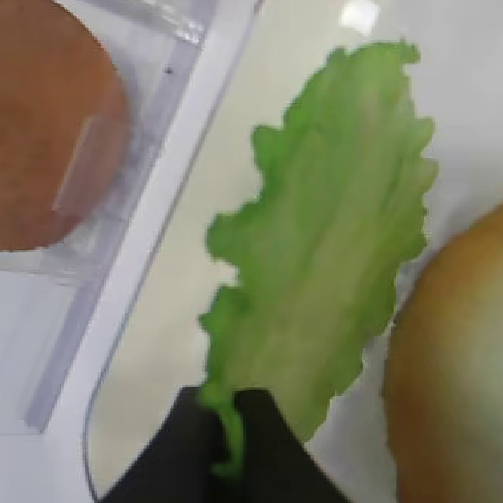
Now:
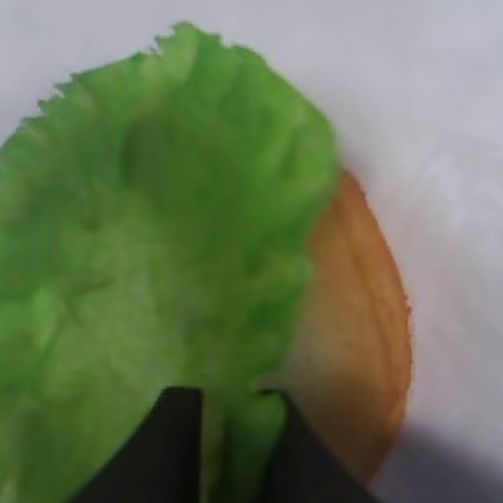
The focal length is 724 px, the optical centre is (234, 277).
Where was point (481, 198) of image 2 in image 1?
out of view
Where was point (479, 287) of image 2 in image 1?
out of view
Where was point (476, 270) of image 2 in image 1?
out of view
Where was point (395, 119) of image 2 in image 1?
out of view
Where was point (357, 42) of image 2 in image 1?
out of view
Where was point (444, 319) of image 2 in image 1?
out of view
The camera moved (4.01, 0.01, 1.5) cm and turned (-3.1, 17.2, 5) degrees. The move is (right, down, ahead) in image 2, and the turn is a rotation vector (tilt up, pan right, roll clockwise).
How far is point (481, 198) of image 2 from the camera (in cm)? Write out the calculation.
In image 1: out of view, so can't triangulate
Depth ≈ 13.4 cm
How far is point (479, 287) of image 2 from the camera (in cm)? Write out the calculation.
In image 1: out of view, so can't triangulate
Depth ≈ 13.4 cm
